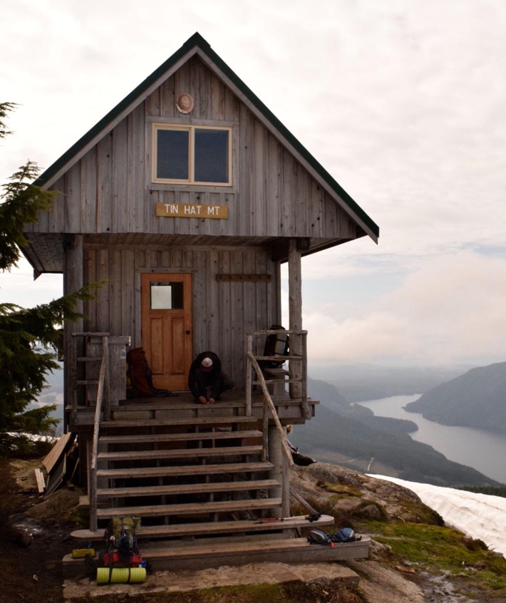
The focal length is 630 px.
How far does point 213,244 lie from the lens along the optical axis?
14817 mm

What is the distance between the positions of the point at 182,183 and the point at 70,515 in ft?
24.0

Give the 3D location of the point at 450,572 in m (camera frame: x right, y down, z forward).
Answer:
(3.72, 5.12, 11.82)

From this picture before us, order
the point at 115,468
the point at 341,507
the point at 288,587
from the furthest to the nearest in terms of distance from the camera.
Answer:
the point at 341,507 → the point at 115,468 → the point at 288,587

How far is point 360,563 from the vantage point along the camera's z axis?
10.6 m

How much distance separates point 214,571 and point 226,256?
773cm

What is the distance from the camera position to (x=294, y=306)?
13946 millimetres

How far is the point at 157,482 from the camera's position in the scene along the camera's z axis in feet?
46.8

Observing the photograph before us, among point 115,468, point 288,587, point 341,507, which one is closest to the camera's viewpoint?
point 288,587

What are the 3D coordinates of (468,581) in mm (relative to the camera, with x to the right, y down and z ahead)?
(3879, 5047, 11270)

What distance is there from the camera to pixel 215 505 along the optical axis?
35.1 ft

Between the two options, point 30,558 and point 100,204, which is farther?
point 100,204

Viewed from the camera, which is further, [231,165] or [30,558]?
[231,165]

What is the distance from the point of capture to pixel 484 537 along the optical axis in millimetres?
24232

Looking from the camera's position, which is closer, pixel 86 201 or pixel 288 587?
pixel 288 587

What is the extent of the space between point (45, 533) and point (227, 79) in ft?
32.0

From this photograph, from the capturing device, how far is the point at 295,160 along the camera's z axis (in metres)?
13.6

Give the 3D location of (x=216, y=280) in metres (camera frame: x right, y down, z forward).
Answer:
(-0.87, -0.49, 14.87)

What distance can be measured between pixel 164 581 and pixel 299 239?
7.82 m

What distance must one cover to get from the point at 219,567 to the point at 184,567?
0.52m

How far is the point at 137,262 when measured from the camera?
14.4 meters

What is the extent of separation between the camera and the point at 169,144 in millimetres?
13159

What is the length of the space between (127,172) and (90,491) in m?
6.30
